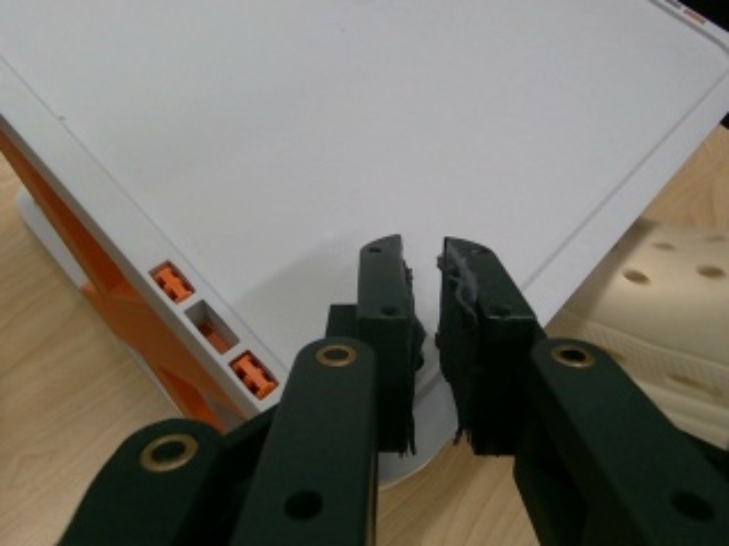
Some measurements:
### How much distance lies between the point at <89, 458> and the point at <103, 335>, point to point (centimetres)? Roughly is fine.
Around 6 centimetres, point to point.

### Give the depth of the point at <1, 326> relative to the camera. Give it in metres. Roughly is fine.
0.26 metres or so.

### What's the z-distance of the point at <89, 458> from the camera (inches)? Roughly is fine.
Looks like 9 inches.

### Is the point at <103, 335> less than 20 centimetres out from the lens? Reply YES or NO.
NO

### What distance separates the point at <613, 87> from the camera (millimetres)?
172 millimetres from the camera.

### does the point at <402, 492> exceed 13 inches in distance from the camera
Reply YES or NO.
NO

